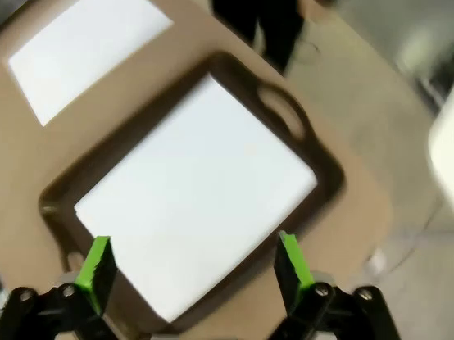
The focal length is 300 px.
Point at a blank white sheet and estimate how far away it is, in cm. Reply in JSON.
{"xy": [209, 184], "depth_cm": 43.3}
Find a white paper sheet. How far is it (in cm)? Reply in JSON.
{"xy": [94, 36], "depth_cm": 51.9}
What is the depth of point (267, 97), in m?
0.449
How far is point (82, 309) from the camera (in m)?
0.084
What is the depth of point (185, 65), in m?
0.486
